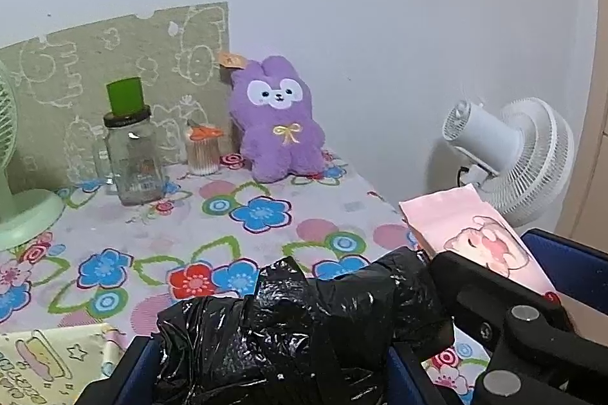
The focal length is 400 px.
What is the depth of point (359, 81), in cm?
71.7
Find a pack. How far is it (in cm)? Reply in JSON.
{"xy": [477, 235], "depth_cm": 12.7}
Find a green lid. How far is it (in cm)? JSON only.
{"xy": [125, 96], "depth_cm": 50.3}
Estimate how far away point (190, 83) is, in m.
0.639
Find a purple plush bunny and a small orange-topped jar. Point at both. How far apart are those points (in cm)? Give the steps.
Purple plush bunny: pixel (280, 126), depth ≈ 58.9 cm
Small orange-topped jar: pixel (203, 152), depth ≈ 63.1 cm
Offset in the image plane ≈ 12.8 cm
Depth offset = 63.1 − 58.9 = 4.2 cm
Distance = √(offset in the image plane² + depth offset²) = √(12.8² + 4.2²) = 13.5 cm
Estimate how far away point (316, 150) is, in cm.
61.3
